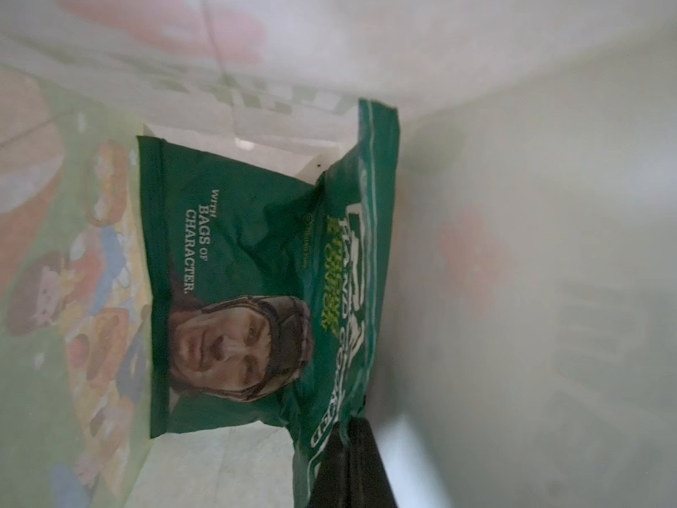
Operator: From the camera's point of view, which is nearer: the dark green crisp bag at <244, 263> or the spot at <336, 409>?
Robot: the spot at <336, 409>
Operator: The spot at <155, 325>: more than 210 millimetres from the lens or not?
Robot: no
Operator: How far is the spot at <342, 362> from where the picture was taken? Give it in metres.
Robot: 0.100 metres
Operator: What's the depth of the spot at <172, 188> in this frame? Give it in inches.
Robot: 5.9 inches
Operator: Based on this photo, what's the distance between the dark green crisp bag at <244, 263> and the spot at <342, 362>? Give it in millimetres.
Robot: 88 millimetres
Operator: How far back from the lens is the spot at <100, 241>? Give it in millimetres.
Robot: 124 millimetres
